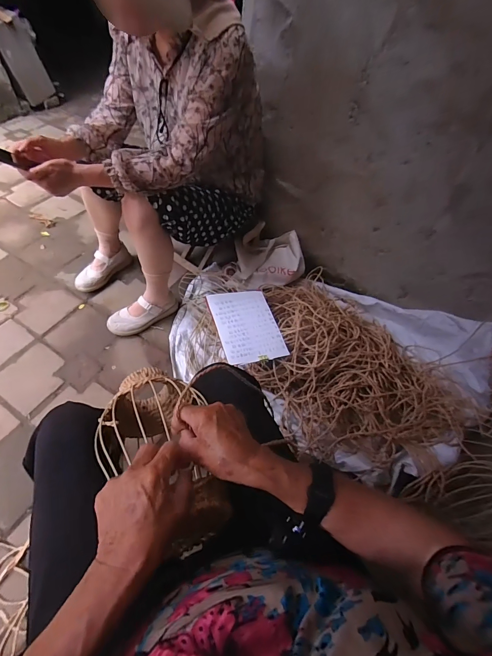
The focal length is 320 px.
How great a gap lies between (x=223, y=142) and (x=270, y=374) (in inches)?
26.80

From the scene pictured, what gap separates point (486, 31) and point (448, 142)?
0.713 ft

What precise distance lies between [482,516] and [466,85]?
1041mm

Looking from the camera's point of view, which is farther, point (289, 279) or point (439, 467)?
point (289, 279)

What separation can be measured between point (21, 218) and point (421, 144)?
162.4cm

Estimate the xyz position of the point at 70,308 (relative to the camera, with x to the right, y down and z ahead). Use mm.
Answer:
(-650, -72, 1198)

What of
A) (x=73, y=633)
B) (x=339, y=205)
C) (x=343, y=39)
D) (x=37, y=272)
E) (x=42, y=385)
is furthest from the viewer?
(x=37, y=272)

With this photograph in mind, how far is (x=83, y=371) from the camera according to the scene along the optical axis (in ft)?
3.454

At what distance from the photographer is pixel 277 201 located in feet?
4.068

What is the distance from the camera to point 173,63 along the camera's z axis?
2.513ft

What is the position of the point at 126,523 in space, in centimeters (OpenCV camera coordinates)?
(-10.9, 17.9, 29.6)

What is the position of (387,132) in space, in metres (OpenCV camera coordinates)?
(0.394, -0.545, 0.900)

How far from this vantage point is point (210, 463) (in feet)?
1.195

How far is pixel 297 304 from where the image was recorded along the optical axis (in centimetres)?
114.9

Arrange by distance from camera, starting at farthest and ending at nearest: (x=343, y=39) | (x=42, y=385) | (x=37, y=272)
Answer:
(x=37, y=272) > (x=42, y=385) > (x=343, y=39)

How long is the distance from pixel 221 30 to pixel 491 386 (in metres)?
1.254

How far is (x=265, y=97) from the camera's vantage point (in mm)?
996

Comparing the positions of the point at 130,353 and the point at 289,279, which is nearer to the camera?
the point at 130,353

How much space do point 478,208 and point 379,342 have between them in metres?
0.480

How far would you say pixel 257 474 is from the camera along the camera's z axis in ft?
1.166

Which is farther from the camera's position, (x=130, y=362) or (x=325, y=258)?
(x=325, y=258)

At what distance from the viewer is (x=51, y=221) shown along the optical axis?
4.767 feet

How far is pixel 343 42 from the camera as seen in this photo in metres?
0.804
